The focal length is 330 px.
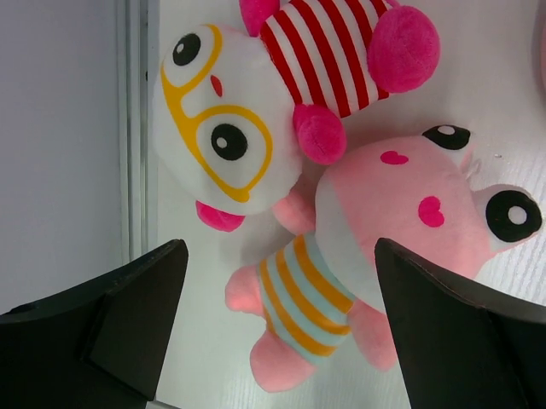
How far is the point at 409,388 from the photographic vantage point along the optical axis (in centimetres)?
11.1

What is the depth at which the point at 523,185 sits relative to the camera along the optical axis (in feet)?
0.73

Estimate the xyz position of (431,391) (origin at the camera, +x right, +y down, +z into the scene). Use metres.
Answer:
(0.044, 0.053, 0.093)

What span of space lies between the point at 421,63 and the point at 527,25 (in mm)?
105

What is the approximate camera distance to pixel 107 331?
8.4cm

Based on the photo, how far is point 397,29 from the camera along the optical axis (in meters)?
0.15

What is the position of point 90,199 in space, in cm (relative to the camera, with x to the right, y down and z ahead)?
(-18.7, -0.5, 33.0)

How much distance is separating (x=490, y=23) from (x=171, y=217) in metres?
0.28

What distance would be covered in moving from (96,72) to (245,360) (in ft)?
1.00

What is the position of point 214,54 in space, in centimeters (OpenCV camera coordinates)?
(-3.5, -8.4, 18.6)

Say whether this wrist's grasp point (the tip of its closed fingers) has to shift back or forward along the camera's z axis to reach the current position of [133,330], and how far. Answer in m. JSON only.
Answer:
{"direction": "back", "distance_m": 0.051}

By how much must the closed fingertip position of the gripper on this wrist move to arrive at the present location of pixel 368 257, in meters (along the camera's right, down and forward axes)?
(0.047, 0.009, 0.026)

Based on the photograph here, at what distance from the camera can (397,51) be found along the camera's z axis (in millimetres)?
159

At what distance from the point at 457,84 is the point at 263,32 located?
13.3 cm

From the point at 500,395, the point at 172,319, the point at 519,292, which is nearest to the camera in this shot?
the point at 500,395

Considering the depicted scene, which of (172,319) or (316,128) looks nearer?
(172,319)

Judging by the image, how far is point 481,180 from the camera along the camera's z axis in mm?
229

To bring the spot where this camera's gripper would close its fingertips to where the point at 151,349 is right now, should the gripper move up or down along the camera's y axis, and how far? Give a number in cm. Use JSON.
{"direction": "down", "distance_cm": 3.0}

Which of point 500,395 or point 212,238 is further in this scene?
point 212,238

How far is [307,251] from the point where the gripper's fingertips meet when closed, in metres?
0.07

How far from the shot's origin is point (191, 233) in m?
0.30

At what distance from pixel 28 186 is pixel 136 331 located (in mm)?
239

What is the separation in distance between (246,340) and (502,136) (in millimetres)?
265

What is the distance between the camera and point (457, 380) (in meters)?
0.08

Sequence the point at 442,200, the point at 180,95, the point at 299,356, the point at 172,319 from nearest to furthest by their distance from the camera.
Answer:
the point at 172,319
the point at 442,200
the point at 180,95
the point at 299,356

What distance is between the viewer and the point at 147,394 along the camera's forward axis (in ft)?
0.35

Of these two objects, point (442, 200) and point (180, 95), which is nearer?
point (442, 200)
